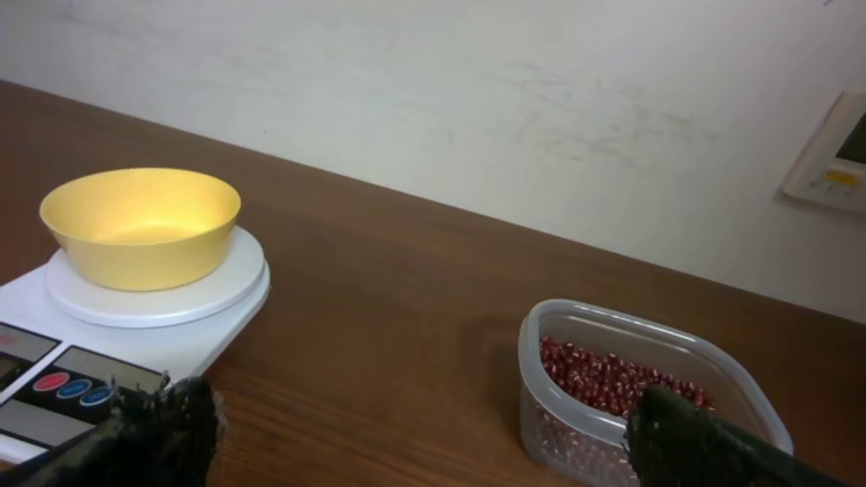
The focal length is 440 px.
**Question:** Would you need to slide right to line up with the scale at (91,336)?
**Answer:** No.

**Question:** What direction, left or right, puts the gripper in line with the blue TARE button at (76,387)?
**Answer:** Left.

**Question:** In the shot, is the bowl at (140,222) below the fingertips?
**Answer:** No.

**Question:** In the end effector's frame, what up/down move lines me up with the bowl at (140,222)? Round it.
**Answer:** 0.06 m down.

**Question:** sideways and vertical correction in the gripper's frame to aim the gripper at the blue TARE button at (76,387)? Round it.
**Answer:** 0.20 m to the left and 0.11 m down.

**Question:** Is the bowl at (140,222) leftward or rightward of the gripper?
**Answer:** Left.

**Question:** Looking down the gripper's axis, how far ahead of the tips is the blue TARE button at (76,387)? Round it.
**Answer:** 0.12 m.

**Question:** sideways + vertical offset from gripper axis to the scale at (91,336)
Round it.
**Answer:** 0.21 m to the left and 0.10 m down.

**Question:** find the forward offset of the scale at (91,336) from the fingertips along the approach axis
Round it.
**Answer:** 0.15 m.

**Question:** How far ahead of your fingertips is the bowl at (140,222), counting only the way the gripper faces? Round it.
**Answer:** 0.25 m.

